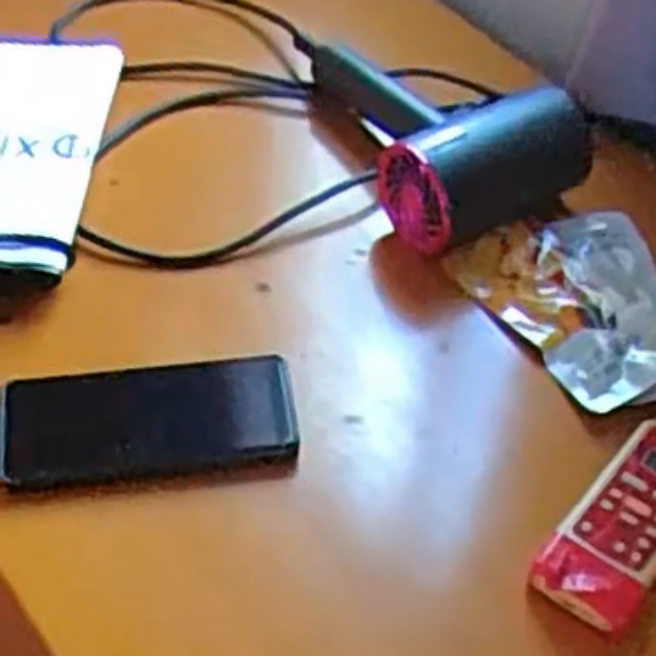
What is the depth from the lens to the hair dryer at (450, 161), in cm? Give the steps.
Opposite edges: (316, 85), (592, 137)
Real span across the line of sight ≈ 19.3 cm
Apparent span = √((592 − 316)² + (137 − 85)²) = 281 px
Focal length ≈ 1070 px
Depth = focal length × real span ÷ apparent span = 1070 × 19.3 ÷ 281 = 73.5 cm
